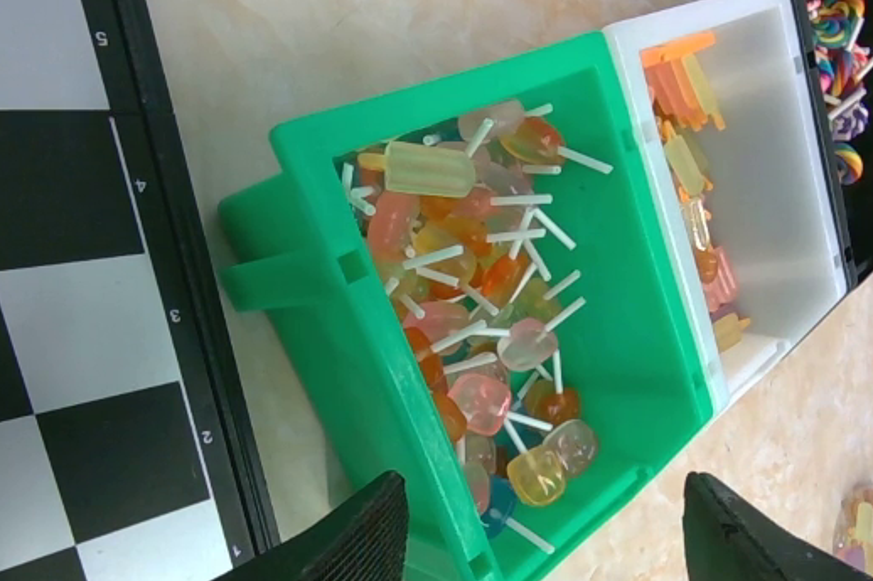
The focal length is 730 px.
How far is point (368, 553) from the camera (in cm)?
11.4
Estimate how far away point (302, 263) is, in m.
0.181
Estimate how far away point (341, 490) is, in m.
0.260
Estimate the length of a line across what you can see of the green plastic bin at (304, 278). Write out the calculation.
Physical size ≈ 13.2 cm
Edges: (315, 408), (680, 300)
Size in pixels = √((680 − 315)² + (408 − 300)²) = 381 px
